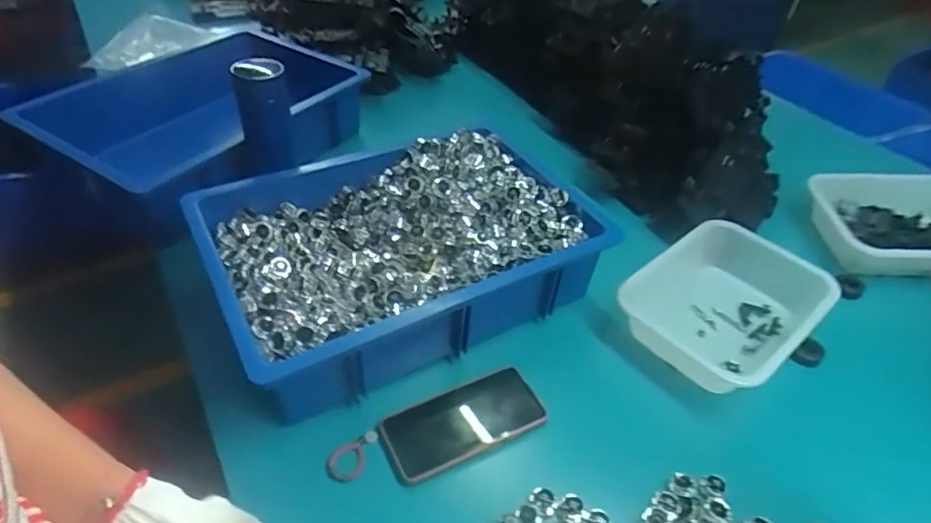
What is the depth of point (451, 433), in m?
0.590
